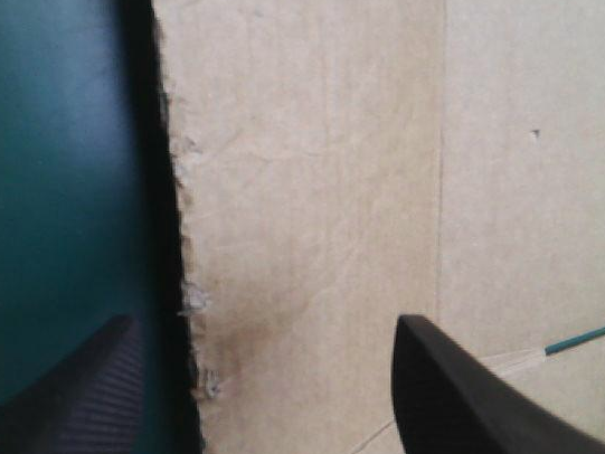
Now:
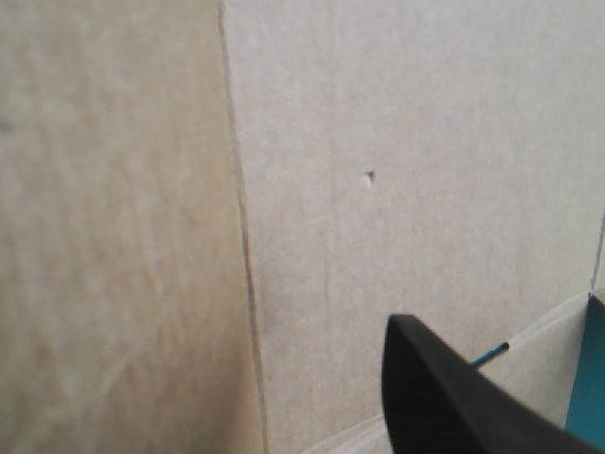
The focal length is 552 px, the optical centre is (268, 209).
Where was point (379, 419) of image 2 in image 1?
[526, 353]
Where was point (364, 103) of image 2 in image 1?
[535, 73]
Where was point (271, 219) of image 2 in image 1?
[460, 154]
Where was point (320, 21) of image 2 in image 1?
[510, 6]
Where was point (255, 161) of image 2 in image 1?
[454, 105]
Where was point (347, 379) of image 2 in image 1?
[503, 307]
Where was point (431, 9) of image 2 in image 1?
[590, 7]
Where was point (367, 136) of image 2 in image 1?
[536, 100]
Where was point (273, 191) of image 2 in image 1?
[464, 132]
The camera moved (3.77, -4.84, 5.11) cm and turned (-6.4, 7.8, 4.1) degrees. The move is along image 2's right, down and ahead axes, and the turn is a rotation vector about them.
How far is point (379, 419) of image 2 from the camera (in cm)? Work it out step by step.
In image 1: (526, 353)
Lens distortion: small
Without the rotation = (526, 353) rotated by (6.4, -7.8, -4.1) degrees = (442, 268)
Parallax in y = 268 − 419 = -151 px
Pixels from centre = 268 − 209 = 59 px
Depth = (focal length × move down − pixels from centre × move ahead) / parallax = (552 × (-4.84) − 59 × 5.11) / (-151) = (-2671.68 − 301.49) / (-151) = -2973.17 / (-151) = 19.7 cm
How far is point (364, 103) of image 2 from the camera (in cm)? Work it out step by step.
In image 1: (535, 73)
Lens distortion: small
Without the rotation = (535, 73) rotated by (6.4, -7.8, -4.1) degrees = (443, -1)
Parallax in y = -1 − 103 = -104 px
Pixels from centre = -1 − 209 = -210 px
Depth = (focal length × move down − pixels from centre × move ahead) / parallax = (552 × (-4.84) − (-210) × 5.11) / (-104) = (-2671.68 − (-1073.1)) / (-104) = -1598.58 / (-104) = 15.4 cm
